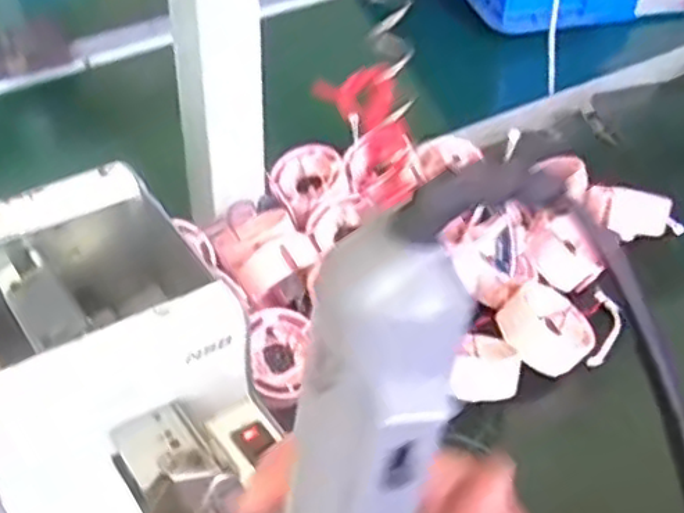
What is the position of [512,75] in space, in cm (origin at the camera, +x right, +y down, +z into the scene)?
(17.5, -18.2, 88.6)

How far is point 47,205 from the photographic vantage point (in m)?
0.37

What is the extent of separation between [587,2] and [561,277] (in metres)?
0.41

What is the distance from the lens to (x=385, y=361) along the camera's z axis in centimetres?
16.3

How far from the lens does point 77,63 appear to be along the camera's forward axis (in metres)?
0.81

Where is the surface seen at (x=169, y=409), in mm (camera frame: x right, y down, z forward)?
(-74, 66, 331)

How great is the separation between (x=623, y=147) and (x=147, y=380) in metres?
0.49

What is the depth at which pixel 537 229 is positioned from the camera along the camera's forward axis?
21.22 inches

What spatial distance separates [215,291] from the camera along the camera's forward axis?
0.33m

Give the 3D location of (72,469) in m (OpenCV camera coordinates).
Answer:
(-0.108, 0.086, 0.305)

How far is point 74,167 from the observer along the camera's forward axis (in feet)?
3.92

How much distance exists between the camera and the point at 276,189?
0.57 metres

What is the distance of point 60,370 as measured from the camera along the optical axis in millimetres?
310

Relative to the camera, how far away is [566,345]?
481mm

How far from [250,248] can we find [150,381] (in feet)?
0.63
